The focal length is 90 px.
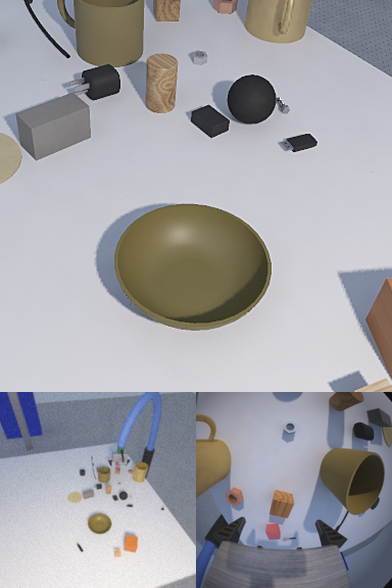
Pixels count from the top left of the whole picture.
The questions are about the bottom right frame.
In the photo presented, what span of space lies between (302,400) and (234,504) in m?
0.237

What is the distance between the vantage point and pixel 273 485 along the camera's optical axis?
15.7cm

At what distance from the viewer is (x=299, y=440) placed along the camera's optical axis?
128mm

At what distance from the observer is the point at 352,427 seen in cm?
12.1

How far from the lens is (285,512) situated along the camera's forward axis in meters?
0.144

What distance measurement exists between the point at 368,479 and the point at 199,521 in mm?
2752

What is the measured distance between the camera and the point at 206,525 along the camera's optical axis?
1166 millimetres

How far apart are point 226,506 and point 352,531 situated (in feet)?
1.443

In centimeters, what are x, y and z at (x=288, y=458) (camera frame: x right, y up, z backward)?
(-0.8, 5.3, -13.9)

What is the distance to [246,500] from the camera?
0.539ft

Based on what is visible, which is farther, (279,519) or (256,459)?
(279,519)

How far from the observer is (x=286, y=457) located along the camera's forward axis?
0.454ft

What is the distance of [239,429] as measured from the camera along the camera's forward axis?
10.4cm

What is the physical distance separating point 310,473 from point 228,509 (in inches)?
8.10

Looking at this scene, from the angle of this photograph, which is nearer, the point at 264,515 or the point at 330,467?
the point at 330,467

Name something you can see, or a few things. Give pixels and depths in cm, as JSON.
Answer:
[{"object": "mug", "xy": [363, 481], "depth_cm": 13.4}, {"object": "nut", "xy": [232, 499], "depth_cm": 15.1}, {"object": "cube", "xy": [281, 504], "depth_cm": 13.7}, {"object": "bolt", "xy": [288, 538], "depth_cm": 22.5}, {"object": "block", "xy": [273, 531], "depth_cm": 18.0}, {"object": "plug", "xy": [361, 434], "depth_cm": 10.8}]

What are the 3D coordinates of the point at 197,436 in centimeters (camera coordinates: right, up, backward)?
(-20.8, 12.4, -8.0)

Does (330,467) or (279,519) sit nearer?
(330,467)
